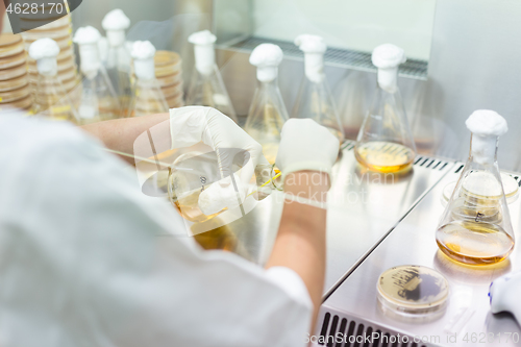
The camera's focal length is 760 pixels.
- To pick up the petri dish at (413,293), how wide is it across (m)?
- 0.087 m wide.
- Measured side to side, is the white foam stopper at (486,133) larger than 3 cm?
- yes
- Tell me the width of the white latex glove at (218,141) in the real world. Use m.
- I'd say 0.100 m.
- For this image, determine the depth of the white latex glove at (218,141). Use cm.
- 96.2 cm.
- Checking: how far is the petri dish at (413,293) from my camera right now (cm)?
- About 92.3 cm.
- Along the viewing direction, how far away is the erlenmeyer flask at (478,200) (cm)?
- The erlenmeyer flask at (478,200) sits about 102.8 cm away.
